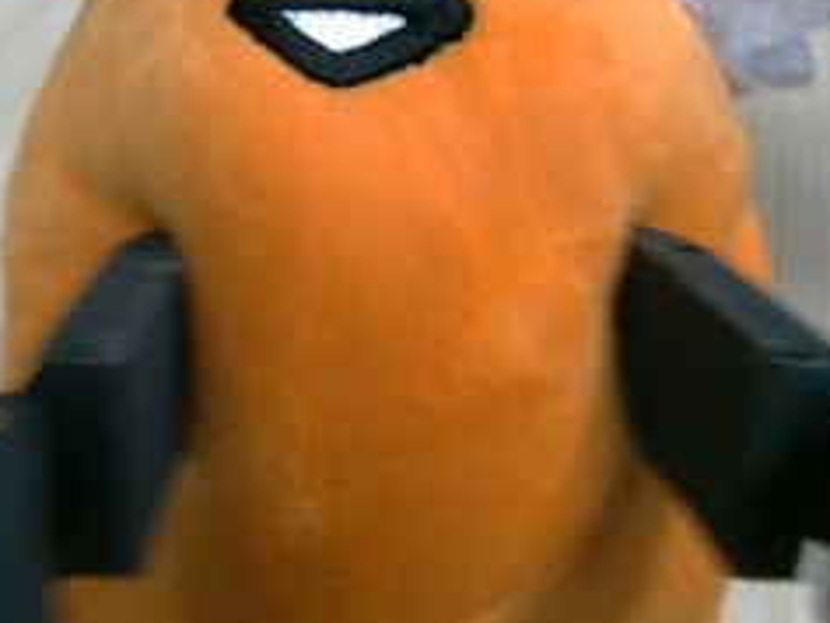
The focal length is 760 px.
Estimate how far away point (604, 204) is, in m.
0.085
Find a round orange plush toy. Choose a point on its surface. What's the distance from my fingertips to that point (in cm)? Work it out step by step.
Where the fingertips would meet: at (405, 271), depth ≈ 11.2 cm
Round orange plush toy: at (383, 92), depth ≈ 8.2 cm
Forward = object depth - fingertip depth = 8.2 - 11.2 = -3.0 cm
Right of the fingertips ≈ -0.5 cm
Down from the fingertips ≈ -2.1 cm
Total distance = √(forward² + right² + down²) = √((-3.0)² + (-0.5)² + (-2.1)²) = 3.7 cm
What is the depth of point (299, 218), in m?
0.078
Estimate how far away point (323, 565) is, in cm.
8.2
